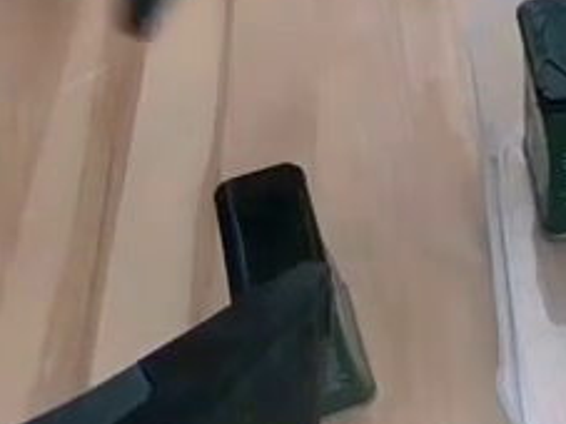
Prompt: I need to know: is the spot at pixel [61, 248] nearer the camera than the spot at pixel [547, 208] is?
A: No B: Yes
Response: A

Prompt: Of the spot at pixel [243, 48] and the spot at pixel [130, 298], which one is farther from the camera?
A: the spot at pixel [130, 298] B: the spot at pixel [243, 48]
Response: B

Prompt: How far off is the spot at pixel [28, 295] from whoever took this picture?
A: 0.269 metres B: 0.383 metres
Response: B

Prompt: Is the spot at pixel [125, 96] nearer to the point the photo was taken from than the spot at pixel [63, 280]?
A: No B: Yes
Response: A

Prompt: Between the spot at pixel [130, 298] and the spot at pixel [61, 248], what's the distance?
A: 0.022 metres B: 0.010 metres C: 0.005 metres D: 0.048 metres
Response: D

